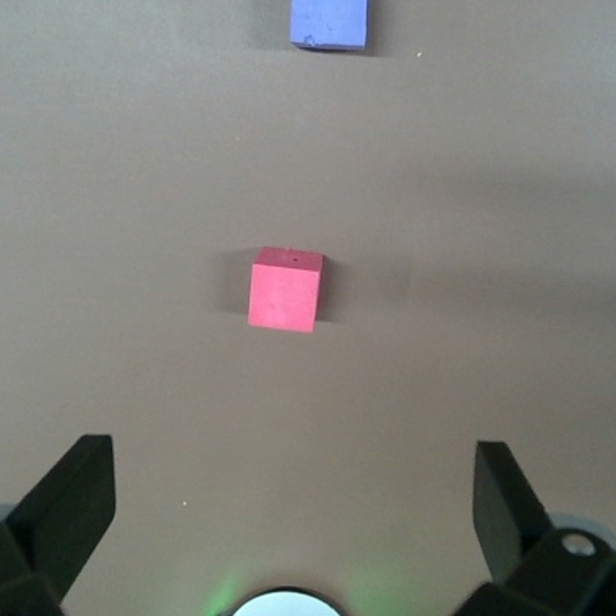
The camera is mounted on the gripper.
Jaw opening for the pinkish-red cube located at (285,292)? (in centimetres)
Answer:
6.5 cm.
Compute the depth of the pinkish-red cube located at (285,292) in camera coordinates. (in centimetres)
Answer:
55.0 cm.
How far does the purple-blue cube located at (329,8) lie from the point of view of this shot? (in centimetres)
Answer:
48.8 cm.
